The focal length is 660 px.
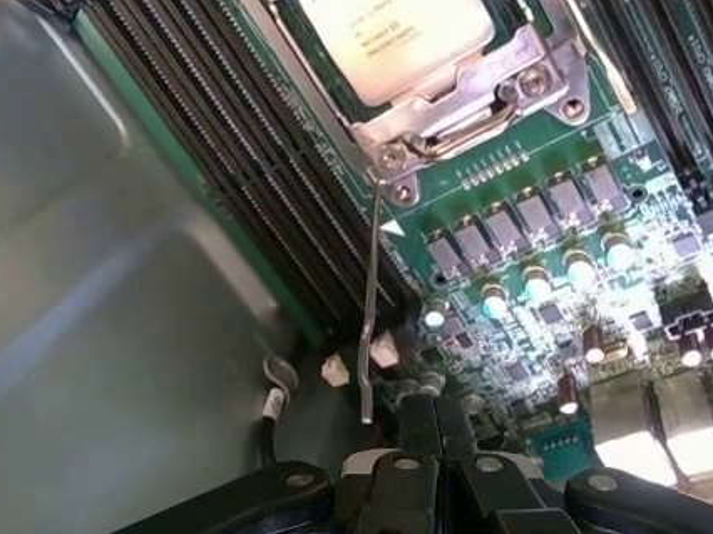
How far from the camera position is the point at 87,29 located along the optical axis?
0.201 metres

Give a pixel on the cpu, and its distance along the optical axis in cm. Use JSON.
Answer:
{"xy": [394, 5], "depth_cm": 17.1}

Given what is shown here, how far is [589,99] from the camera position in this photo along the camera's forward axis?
0.178m

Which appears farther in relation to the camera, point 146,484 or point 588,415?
point 588,415

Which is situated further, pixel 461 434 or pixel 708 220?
pixel 708 220

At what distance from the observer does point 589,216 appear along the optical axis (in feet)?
0.635

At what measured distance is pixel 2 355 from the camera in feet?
0.498

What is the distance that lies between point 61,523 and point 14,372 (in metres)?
0.035

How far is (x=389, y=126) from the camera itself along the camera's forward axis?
0.616 feet

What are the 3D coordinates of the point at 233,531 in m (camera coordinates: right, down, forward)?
(-0.017, 0.036, 0.093)

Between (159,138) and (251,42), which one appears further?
(159,138)

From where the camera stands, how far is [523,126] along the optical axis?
186 millimetres

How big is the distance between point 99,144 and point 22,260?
51mm

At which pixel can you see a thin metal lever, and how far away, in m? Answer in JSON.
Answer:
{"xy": [370, 327], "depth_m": 0.219}

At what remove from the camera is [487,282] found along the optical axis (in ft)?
0.704

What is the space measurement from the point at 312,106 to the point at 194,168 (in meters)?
0.048

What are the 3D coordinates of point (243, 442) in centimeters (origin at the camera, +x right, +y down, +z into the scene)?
(-3.5, 5.4, 20.9)

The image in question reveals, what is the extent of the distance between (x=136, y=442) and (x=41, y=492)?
30 mm

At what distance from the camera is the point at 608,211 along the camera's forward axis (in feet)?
0.629
